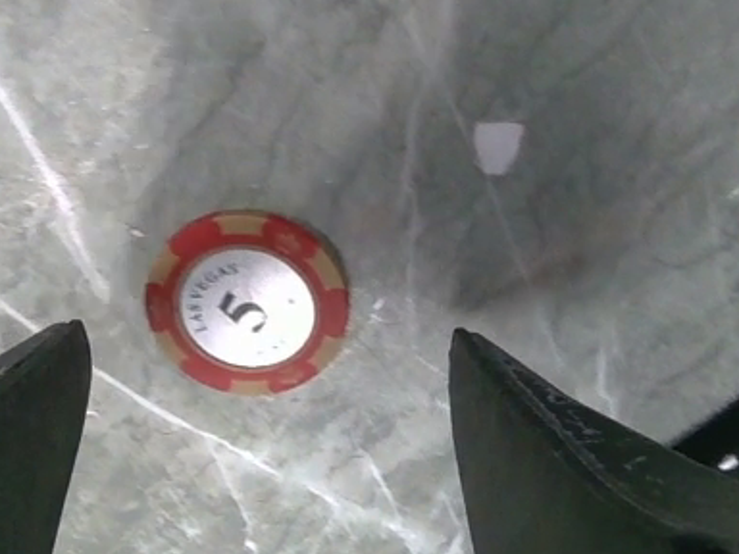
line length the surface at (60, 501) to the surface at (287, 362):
0.053 metres
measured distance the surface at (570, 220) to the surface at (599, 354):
0.030 metres
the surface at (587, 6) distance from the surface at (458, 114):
0.027 metres
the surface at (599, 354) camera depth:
0.168 metres
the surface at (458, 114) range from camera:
0.146 metres
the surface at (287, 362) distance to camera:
0.167 metres
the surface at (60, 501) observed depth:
0.129 metres
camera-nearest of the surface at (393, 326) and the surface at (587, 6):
the surface at (587, 6)
